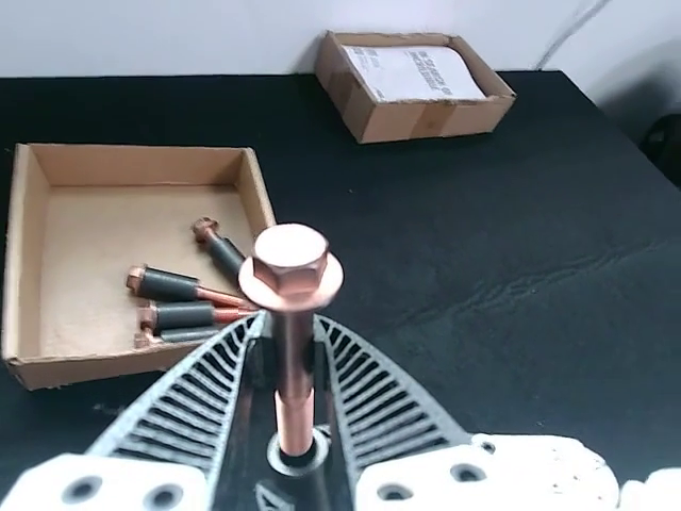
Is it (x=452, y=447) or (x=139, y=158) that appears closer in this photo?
(x=452, y=447)

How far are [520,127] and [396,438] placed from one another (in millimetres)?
717

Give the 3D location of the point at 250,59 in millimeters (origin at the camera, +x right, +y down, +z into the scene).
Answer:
(-98, -228, 591)

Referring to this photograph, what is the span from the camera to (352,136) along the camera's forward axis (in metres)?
0.582

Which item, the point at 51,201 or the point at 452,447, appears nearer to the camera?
the point at 452,447

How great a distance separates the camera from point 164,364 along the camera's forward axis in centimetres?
33.2

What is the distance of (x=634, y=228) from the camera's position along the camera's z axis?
2.109 feet

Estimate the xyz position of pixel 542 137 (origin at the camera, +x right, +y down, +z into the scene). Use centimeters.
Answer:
(31.1, -16.0, 71.9)

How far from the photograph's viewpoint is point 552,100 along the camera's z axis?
812mm

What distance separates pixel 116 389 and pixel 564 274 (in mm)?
459

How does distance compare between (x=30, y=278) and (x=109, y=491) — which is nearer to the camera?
(x=109, y=491)

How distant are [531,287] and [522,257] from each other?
42 mm

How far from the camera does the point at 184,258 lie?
15.92 inches

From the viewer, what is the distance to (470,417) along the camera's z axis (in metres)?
0.384

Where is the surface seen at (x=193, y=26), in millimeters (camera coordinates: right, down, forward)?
(-150, -239, 529)

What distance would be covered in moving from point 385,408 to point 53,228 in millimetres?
368

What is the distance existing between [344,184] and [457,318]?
183 mm

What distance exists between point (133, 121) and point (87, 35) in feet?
0.320

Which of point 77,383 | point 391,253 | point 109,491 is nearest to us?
point 109,491

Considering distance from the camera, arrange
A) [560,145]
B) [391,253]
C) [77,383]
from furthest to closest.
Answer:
[560,145] → [391,253] → [77,383]

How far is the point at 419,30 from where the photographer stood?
67.1 centimetres

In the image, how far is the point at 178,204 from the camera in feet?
1.432

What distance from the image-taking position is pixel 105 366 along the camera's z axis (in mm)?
314
